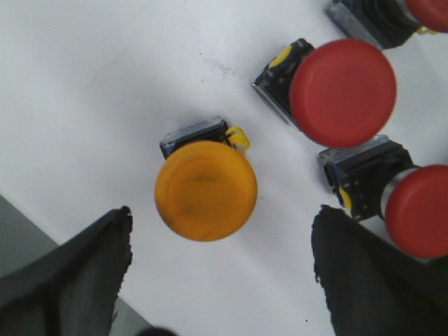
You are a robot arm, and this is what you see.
depth to the yellow button: 0.125 meters
the yellow button measured width: 0.038 meters
